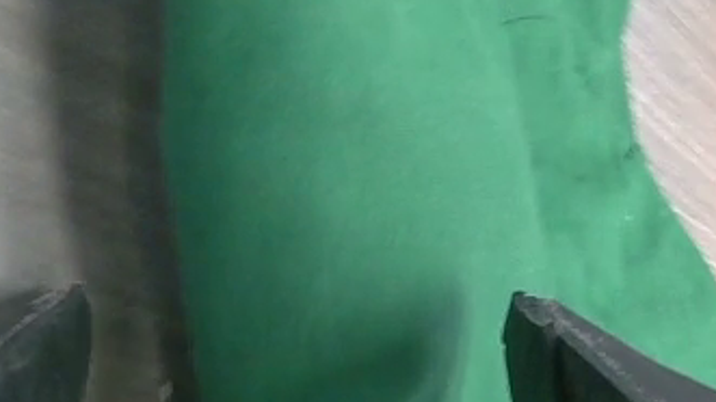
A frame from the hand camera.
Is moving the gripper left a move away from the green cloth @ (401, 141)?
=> Yes
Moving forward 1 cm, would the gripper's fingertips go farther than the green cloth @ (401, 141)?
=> No
